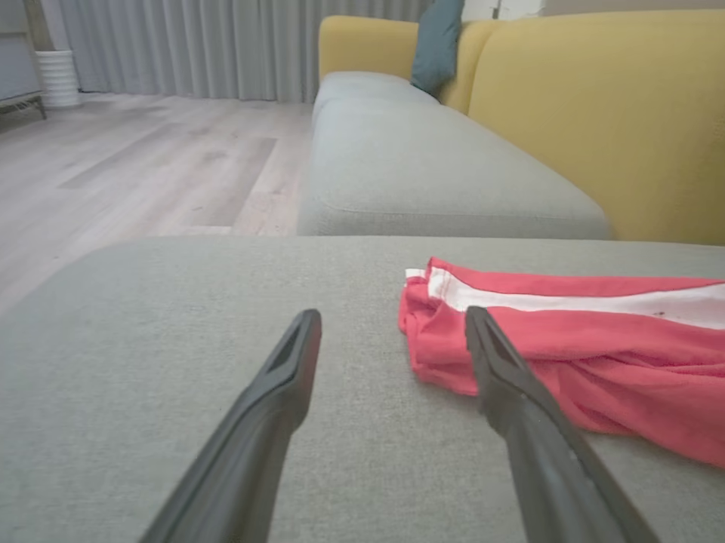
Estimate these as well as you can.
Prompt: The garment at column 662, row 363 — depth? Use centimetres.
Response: About 20.2 cm

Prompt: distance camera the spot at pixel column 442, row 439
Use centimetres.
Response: About 20.0 cm

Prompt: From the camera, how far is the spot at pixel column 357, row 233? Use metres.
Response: About 0.586 m

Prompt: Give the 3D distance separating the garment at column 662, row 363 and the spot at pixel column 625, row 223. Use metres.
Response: About 0.572 m

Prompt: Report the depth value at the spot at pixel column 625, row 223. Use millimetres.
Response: About 656 mm

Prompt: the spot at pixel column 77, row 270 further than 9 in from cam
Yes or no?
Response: Yes

